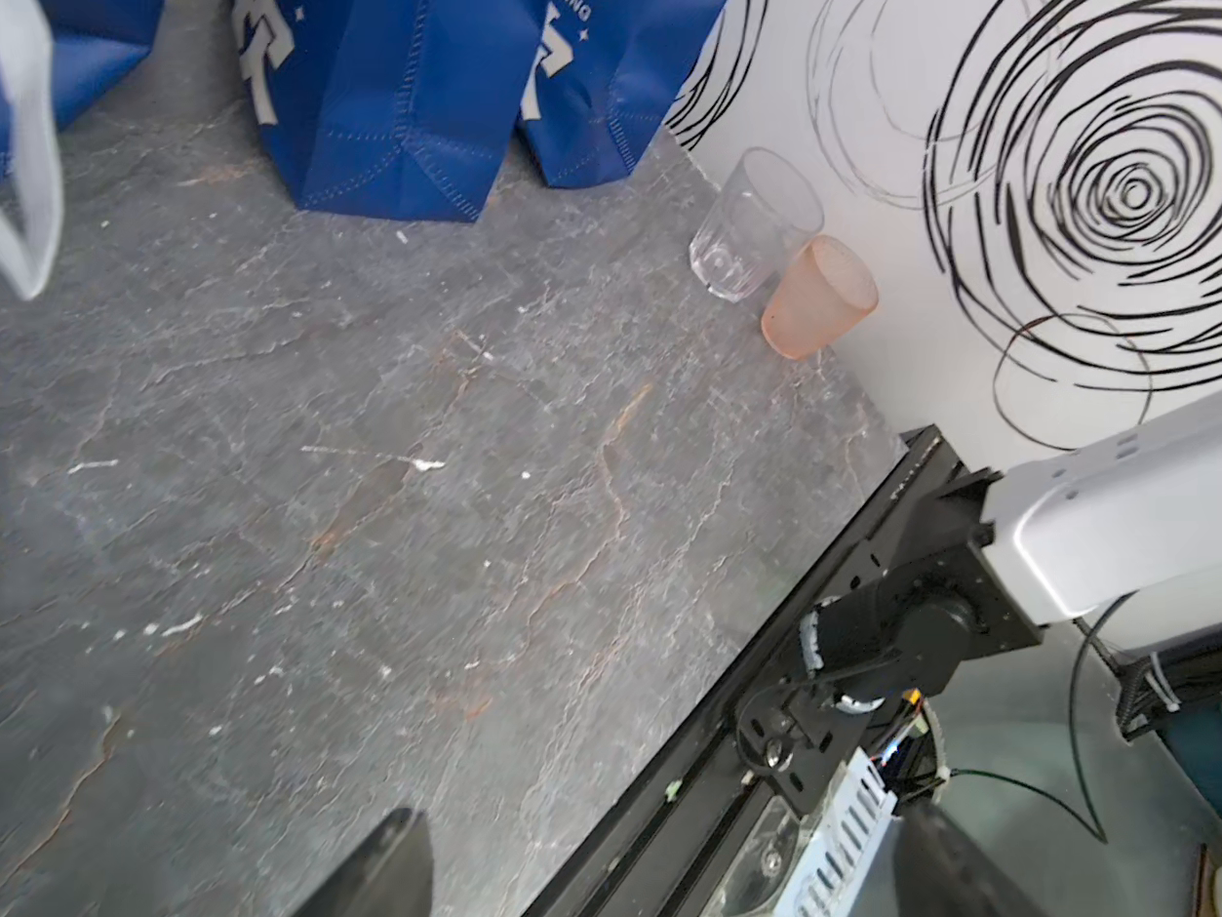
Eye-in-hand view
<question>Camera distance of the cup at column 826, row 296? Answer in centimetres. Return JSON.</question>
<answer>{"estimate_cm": 51.5}</answer>
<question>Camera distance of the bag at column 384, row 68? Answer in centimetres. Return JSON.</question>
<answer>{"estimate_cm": 33.4}</answer>
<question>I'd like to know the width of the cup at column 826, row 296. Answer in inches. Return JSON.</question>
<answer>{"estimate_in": 2.6}</answer>
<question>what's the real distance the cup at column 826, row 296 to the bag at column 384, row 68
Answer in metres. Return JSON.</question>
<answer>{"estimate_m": 0.333}</answer>
